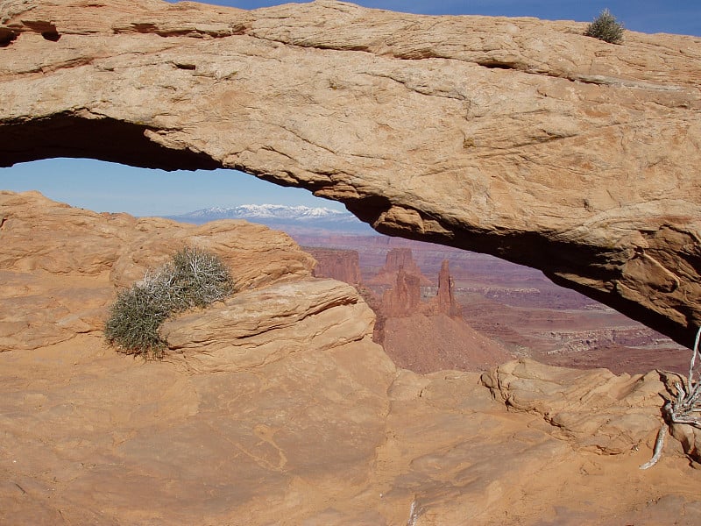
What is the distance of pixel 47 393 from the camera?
25.3 feet

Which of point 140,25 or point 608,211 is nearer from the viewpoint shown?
point 608,211

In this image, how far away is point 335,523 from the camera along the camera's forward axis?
18.9 feet

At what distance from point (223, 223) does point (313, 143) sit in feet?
8.70

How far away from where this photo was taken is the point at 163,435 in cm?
718

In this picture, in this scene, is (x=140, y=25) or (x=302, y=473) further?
(x=140, y=25)

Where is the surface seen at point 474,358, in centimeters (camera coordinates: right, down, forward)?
(1312, 1006, 5819)

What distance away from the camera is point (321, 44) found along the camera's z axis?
10742mm

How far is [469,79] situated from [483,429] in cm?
596

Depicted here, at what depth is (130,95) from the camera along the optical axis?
11.0 m

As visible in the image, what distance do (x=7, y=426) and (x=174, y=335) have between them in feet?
8.54

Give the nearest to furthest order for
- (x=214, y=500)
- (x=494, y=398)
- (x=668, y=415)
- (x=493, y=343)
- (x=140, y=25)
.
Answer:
(x=214, y=500) → (x=668, y=415) → (x=494, y=398) → (x=140, y=25) → (x=493, y=343)

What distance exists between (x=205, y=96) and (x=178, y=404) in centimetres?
600

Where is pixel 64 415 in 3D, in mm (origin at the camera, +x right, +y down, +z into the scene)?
(-3767, 2013, 7238)

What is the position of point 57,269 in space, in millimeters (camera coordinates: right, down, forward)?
(-5765, 129, 10812)

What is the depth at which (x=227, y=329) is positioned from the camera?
8789 millimetres

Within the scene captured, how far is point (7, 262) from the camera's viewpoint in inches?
425

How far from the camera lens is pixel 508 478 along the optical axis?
656cm

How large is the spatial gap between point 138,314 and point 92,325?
3.52 ft

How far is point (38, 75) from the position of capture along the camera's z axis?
38.9 ft

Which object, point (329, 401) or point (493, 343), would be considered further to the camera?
point (493, 343)

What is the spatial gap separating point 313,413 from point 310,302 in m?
2.07

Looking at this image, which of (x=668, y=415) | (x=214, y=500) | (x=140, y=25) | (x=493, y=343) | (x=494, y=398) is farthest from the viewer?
(x=493, y=343)
